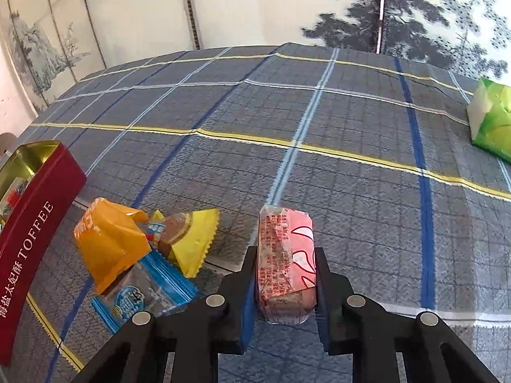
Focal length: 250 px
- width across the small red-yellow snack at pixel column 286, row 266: 2.4 centimeters
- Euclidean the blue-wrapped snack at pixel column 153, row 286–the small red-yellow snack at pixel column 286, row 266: 7.1 centimeters
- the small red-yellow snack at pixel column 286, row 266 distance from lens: 9.6 centimeters
